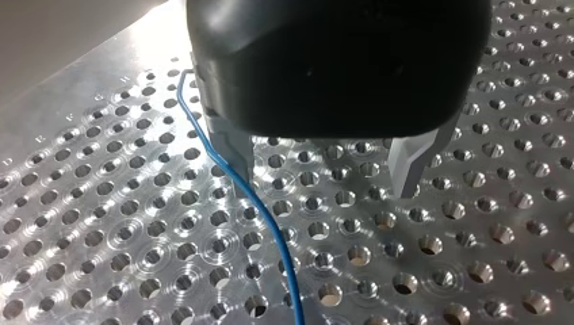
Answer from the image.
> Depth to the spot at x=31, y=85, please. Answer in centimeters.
Maybe 26.5cm.
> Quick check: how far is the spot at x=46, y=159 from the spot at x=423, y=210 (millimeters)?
Somewhere around 194mm.
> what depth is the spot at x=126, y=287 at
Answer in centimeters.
Somewhere near 16.9cm.
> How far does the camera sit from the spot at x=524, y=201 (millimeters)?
174mm, roughly.
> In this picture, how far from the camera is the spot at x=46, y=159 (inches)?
Around 8.7in.
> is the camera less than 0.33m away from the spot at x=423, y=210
yep
